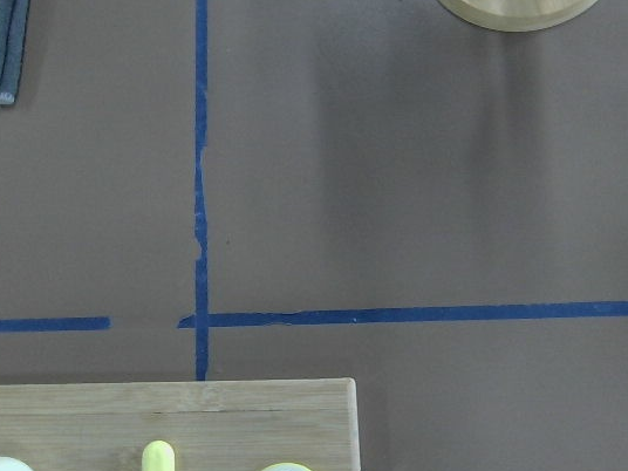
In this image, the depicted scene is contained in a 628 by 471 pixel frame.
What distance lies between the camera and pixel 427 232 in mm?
384

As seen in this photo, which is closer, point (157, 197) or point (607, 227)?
point (607, 227)

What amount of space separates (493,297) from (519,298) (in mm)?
17

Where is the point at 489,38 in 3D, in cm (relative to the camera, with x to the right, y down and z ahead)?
(12.8, -14.4, 39.4)

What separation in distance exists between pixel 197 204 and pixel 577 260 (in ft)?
0.90

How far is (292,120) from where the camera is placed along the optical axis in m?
0.41

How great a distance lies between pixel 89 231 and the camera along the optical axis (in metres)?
0.42

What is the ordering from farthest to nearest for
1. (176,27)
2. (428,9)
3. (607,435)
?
(176,27), (428,9), (607,435)

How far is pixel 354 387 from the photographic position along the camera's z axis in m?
0.37

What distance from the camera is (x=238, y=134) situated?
41.4cm

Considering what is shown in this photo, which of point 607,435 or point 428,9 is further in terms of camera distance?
point 428,9

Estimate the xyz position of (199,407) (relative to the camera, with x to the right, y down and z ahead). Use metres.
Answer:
(-0.080, 0.120, 0.378)

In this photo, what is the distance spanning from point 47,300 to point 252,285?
0.537 ft

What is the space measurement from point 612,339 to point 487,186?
0.13 metres

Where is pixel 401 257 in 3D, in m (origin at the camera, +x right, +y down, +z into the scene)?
(0.062, 0.015, 0.385)

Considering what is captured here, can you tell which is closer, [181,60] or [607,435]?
[607,435]

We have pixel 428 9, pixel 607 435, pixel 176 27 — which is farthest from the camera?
pixel 176 27

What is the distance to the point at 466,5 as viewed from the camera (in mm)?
389

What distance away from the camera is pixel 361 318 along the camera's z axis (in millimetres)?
384

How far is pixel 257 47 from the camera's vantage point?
0.42 m

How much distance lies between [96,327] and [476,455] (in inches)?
11.41

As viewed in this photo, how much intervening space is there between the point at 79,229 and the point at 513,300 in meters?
0.33

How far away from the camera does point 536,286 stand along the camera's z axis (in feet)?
1.21
